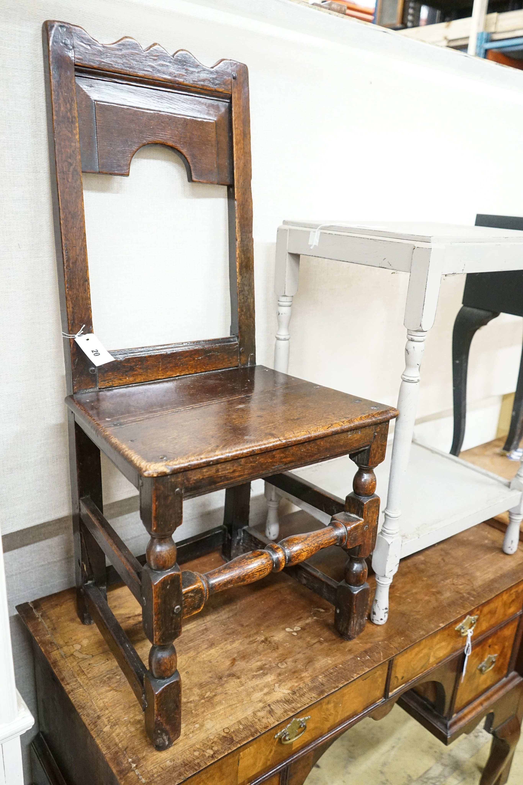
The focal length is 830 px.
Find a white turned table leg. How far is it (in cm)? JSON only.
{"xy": [397, 478], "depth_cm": 138.9}
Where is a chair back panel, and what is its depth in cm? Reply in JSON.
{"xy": [110, 141], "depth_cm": 129.6}
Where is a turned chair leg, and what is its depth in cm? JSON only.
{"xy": [161, 611], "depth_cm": 112.9}
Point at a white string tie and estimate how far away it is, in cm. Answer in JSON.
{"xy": [467, 650], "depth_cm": 155.6}
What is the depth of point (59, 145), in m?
1.242
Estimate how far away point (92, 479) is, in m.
1.384
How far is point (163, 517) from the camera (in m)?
1.102
